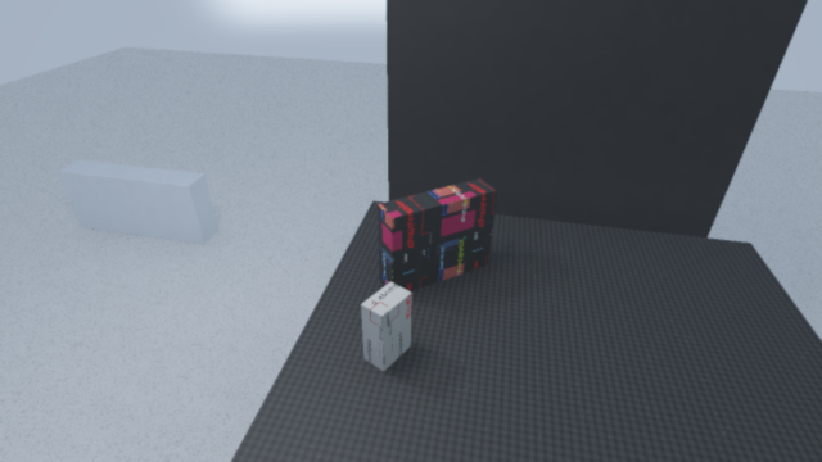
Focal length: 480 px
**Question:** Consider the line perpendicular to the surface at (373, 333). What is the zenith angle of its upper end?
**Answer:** 90 deg

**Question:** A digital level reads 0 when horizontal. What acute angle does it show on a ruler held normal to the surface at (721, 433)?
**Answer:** 90 deg

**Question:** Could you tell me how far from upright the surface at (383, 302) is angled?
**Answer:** 90 deg

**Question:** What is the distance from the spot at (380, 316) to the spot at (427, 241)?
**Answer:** 240 millimeters

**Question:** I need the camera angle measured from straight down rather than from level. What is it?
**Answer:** 57 deg

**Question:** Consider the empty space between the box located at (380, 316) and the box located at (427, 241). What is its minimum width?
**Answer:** 105 millimeters

